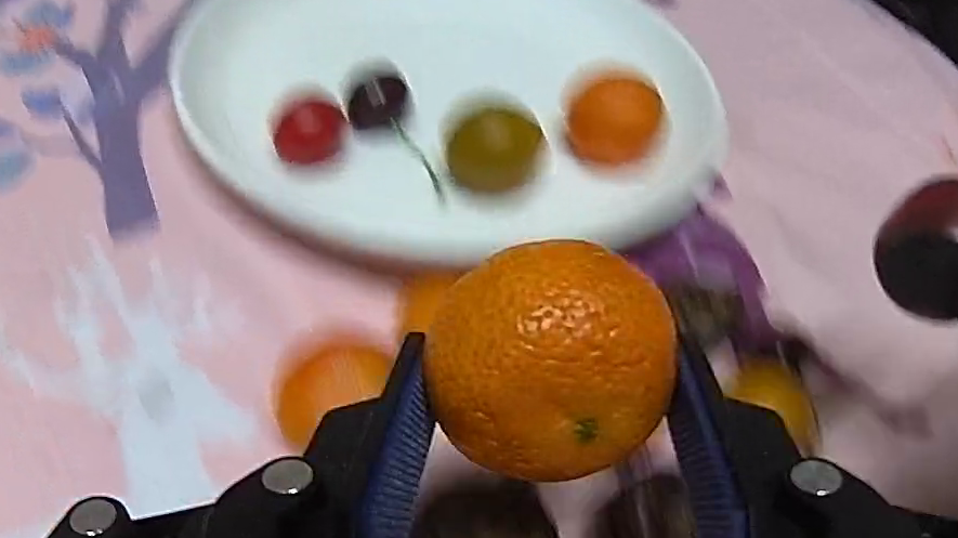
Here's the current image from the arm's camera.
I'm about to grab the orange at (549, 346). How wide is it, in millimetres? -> Around 42 millimetres, I'd say.
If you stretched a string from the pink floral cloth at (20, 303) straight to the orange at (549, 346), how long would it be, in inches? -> Just about 8.5 inches.
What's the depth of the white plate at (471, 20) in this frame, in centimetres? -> Close to 36.8 centimetres.
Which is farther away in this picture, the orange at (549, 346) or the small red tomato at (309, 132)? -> That would be the small red tomato.
